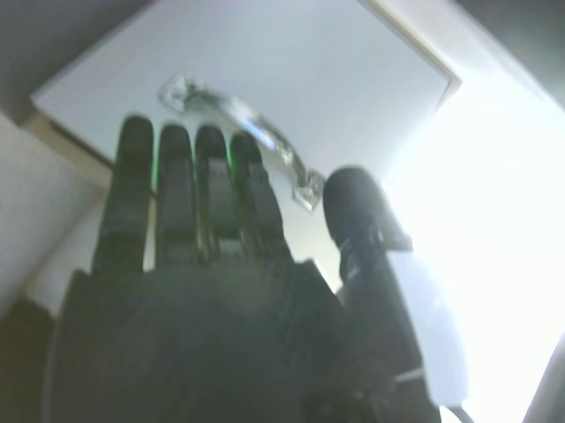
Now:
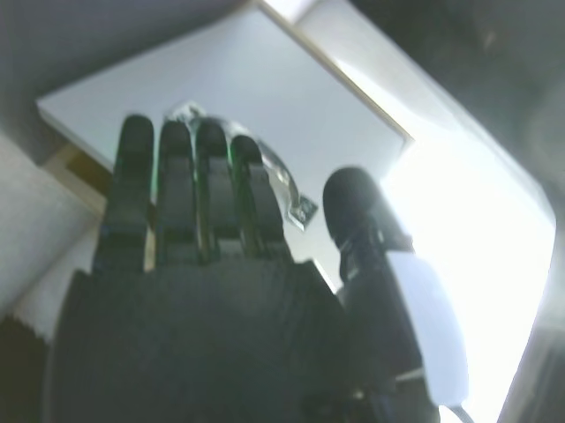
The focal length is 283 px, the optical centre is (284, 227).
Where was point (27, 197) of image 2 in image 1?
[14, 166]
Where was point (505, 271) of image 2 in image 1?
[549, 236]
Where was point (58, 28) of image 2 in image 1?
out of view
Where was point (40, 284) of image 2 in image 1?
[49, 263]
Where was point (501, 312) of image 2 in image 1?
[543, 280]
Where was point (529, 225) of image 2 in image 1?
out of view
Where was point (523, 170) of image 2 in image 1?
out of view
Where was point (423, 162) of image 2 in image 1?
[460, 115]
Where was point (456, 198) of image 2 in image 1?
[497, 156]
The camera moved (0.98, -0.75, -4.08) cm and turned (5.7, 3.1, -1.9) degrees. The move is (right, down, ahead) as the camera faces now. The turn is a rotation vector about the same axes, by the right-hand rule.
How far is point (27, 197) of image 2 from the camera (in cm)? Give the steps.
Match in image 1: (14, 166)
Lens distortion: too large to triangulate
Estimated depth ~ 24.0 cm
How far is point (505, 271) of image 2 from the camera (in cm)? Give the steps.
Match in image 1: (549, 236)
Lens distortion: too large to triangulate
Estimated depth ~ 56.8 cm
